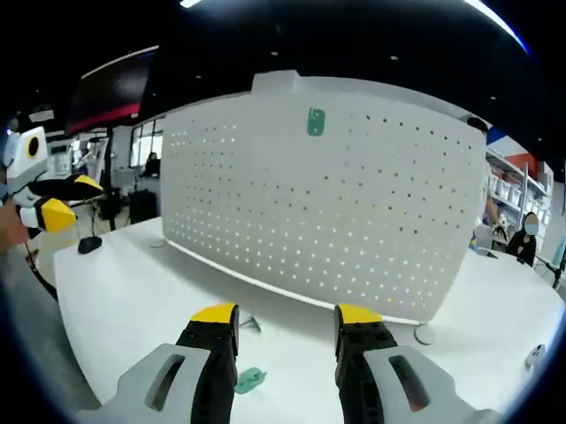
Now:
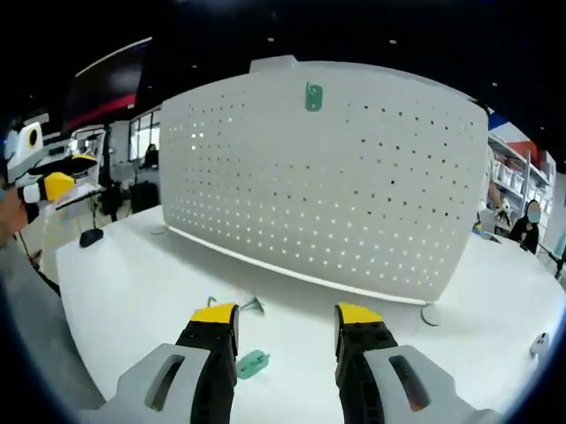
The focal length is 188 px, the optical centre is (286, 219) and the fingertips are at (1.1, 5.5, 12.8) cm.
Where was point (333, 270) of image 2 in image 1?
[330, 292]
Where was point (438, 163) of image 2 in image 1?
[435, 190]
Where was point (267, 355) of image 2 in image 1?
[263, 372]
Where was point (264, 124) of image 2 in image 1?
[266, 147]
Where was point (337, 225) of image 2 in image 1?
[334, 249]
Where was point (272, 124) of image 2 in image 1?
[274, 147]
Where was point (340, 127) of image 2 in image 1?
[341, 151]
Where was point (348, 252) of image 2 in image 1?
[345, 274]
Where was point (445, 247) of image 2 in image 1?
[439, 270]
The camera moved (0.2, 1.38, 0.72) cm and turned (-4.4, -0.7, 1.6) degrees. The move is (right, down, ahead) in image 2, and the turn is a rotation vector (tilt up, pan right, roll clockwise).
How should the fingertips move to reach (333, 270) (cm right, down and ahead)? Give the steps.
Same point in image 1: (330, 292)
Lens distortion: small
With the camera's turn undone = (330, 292) rotated by (4.4, 0.7, -1.6) degrees = (333, 275)
Parallax in y = 275 - 270 = 5 px, too small to triangulate
Depth by eye: about 31.6 cm
Right of the camera: about 8.4 cm
Down from the camera: about 9.2 cm
From the fingertips = (right, down, depth) - fingertips = (8.4, 9.2, 31.6) - (1.1, 5.5, 12.8) = (7.3, 3.7, 18.8) cm
Would closing now pinch that exact spot? no
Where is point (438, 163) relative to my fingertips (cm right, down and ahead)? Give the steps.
Same point in image 1: (435, 190)
Lens distortion: too large to triangulate
Depth by eye: about 19.6 cm
Right of the camera: about 22.0 cm
Down from the camera: about -8.0 cm
From the fingertips = (right, down, depth) - fingertips = (22.0, -8.0, 19.6) - (1.1, 5.5, 12.8) = (20.9, -13.5, 6.8) cm
Would closing now pinch that exact spot? no
